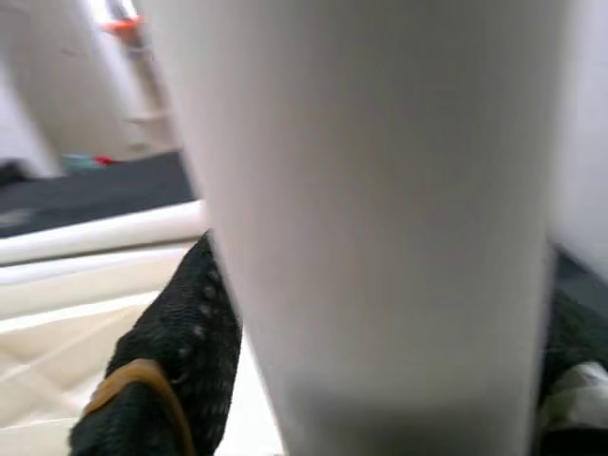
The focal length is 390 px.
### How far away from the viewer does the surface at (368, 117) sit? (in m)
About 0.042 m.

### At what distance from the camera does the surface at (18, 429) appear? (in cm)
The surface at (18, 429) sits about 25.0 cm away.

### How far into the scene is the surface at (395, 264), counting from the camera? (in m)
About 0.050 m.

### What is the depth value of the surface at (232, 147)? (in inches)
Looks like 1.9 in.

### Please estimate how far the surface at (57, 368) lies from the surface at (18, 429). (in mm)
~47 mm

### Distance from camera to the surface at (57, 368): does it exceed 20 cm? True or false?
True

